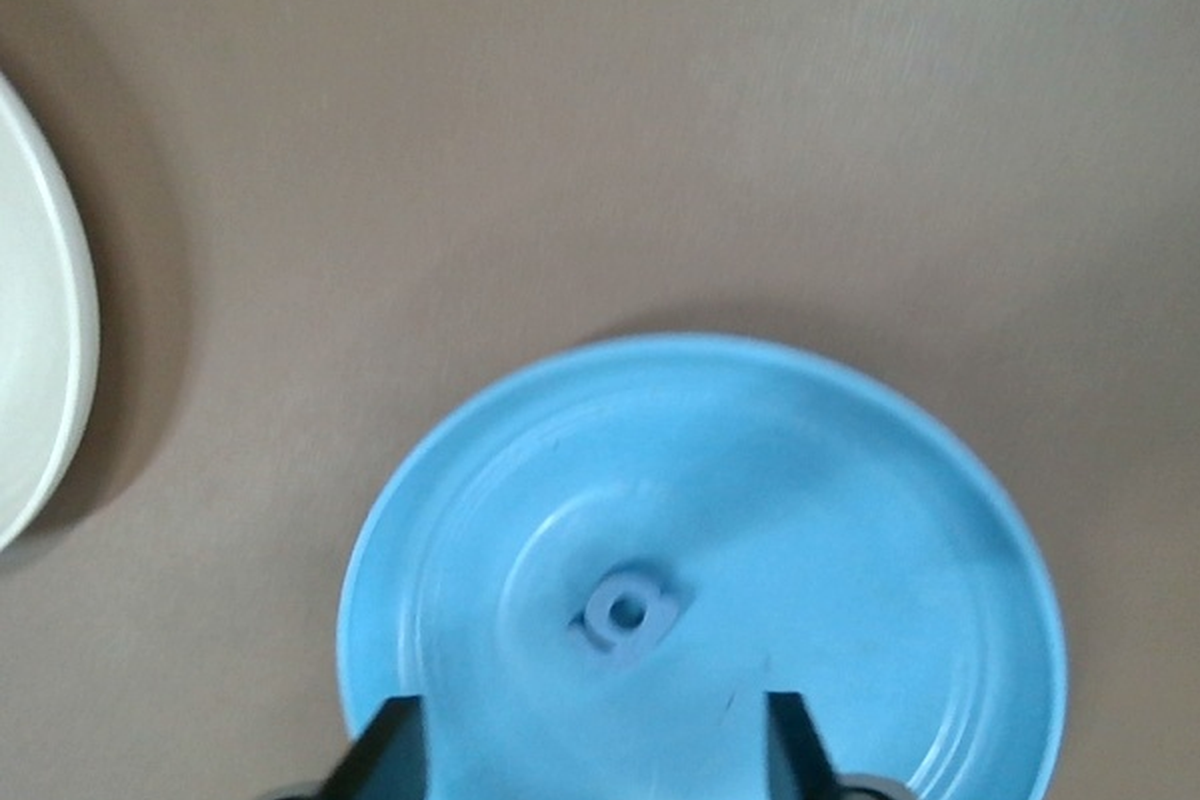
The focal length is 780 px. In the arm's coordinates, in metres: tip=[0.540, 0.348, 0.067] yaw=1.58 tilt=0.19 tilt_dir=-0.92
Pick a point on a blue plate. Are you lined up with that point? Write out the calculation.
Blue plate: pixel (665, 529)
Going straight down, the gripper lands at: (636, 602)
Error right in the picture ≈ 0.007 m
Error up in the picture ≈ 0.022 m
Picture right, in the arm's axes = (cos(yaw), sin(yaw)) = (cos(1.58), sin(1.58)) = (-0.009, 1.000)
Picture up, in the arm's axes = (-sin(yaw), cos(yaw)) = (-1.000, -0.009)
Move = error right · picture right + error up · picture up = 0.007 · (-0.009, 1.000) + 0.022 · (-1.000, -0.009) = (-0.022, 0.007) m
Target = tip + move = (0.540, 0.348) + (-0.022, 0.007) = (0.518, 0.355) m
Distance to move = √((-0.022)² + 0.007²) = 0.023 m
Lined up (within 0.02 m)? 0.023 ≥ 0.02, so no
